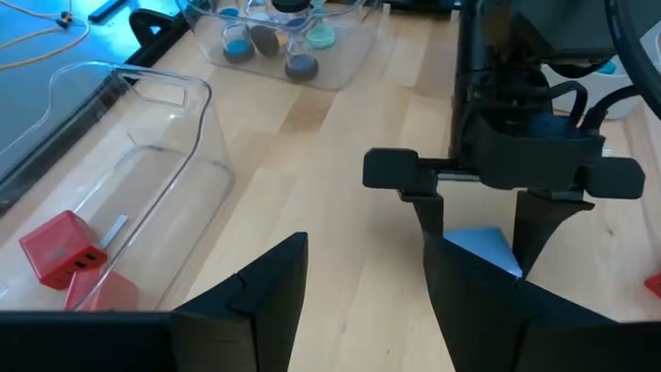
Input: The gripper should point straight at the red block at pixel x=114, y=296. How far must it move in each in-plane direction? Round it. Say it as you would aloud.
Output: Eighteen centimetres left, eleven centimetres down.
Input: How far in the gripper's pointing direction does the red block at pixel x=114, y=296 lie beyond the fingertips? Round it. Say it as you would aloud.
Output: Twelve centimetres.
